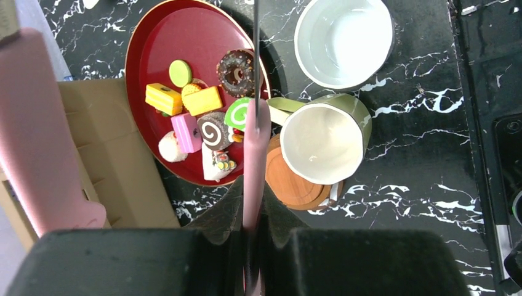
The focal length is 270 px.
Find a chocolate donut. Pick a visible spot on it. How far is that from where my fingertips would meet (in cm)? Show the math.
Where the fingertips would meet: pixel (251, 182), depth ~ 14.9 cm
Chocolate donut: pixel (234, 68), depth ~ 37.4 cm
Forward = object depth - fingertip depth = 37.4 - 14.9 = 22.5 cm
Right of the fingertips ~ -2.8 cm
Down from the fingertips ~ -13.3 cm
Distance = sqrt(forward**2 + right**2 + down**2) = sqrt(22.5**2 + (-2.8)**2 + (-13.3)**2) = 26.3 cm
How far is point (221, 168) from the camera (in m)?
0.431
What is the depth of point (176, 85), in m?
0.466
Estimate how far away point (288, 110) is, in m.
0.292
